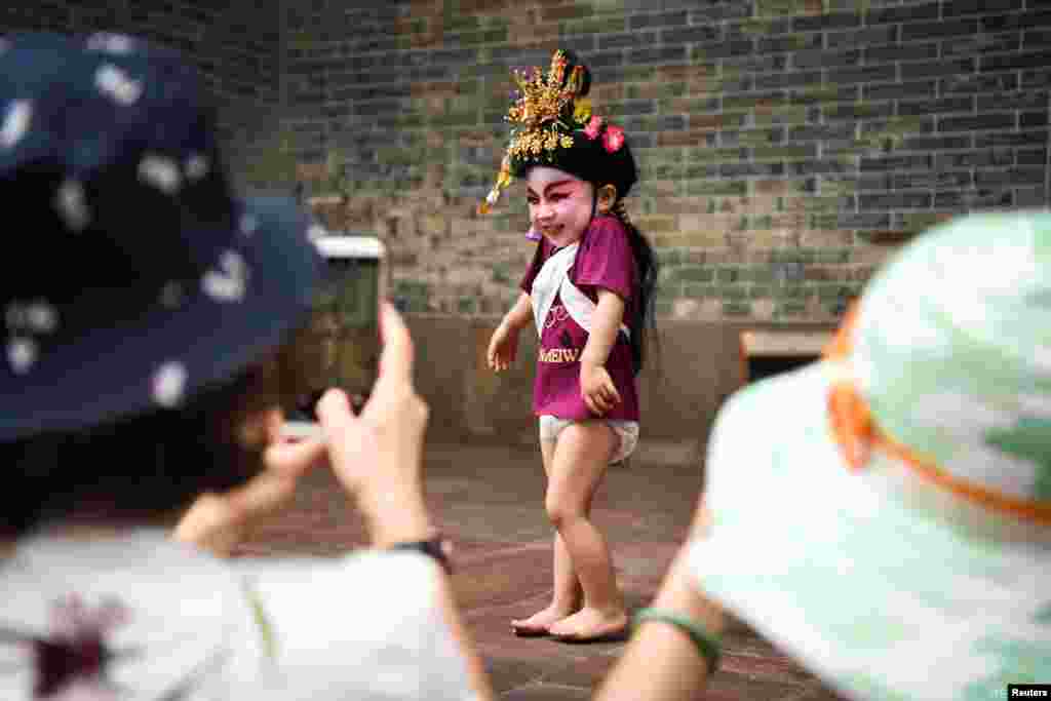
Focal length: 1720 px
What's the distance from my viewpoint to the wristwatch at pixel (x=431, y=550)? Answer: 4.1 feet or so.
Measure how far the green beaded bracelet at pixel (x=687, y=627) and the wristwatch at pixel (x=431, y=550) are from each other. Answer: It comes to 0.6 feet.
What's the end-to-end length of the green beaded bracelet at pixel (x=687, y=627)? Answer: around 0.2 feet
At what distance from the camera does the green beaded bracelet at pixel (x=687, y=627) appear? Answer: 4.0 feet, roughly.
